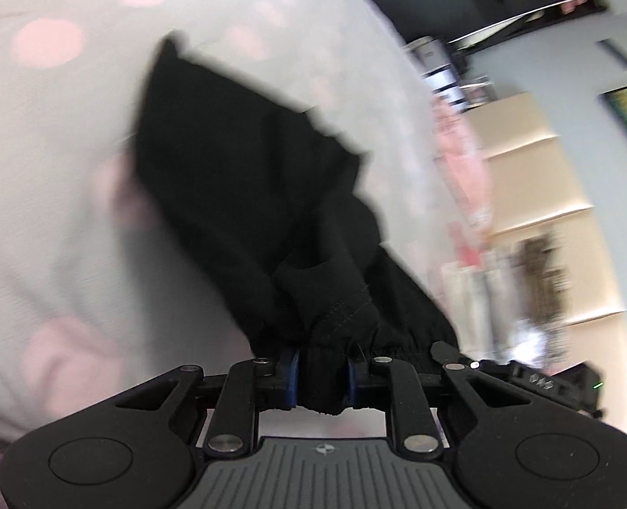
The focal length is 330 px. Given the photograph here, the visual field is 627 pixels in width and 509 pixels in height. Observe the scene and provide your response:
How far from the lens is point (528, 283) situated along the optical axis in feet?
1.80

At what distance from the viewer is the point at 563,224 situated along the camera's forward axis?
1074 millimetres

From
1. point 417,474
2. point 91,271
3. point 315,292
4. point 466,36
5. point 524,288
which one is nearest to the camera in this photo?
point 417,474

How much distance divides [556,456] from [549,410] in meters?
0.02

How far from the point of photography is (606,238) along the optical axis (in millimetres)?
981

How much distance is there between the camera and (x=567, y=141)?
1281 mm

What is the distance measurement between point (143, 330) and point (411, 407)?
8.49 inches

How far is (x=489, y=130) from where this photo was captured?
1.55m

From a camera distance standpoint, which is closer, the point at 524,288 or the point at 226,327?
the point at 226,327

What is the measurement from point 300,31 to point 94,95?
0.48 metres

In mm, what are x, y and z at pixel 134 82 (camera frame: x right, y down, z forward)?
(-171, -166, 255)

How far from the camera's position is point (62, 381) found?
6.46 inches

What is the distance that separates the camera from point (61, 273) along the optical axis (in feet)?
0.60

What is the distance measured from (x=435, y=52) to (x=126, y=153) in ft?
6.97

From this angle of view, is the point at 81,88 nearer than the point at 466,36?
Yes

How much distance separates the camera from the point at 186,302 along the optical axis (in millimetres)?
259

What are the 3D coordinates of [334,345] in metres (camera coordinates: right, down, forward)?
(0.009, 0.040, 0.141)

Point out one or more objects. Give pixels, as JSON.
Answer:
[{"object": "black garment", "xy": [251, 202]}]
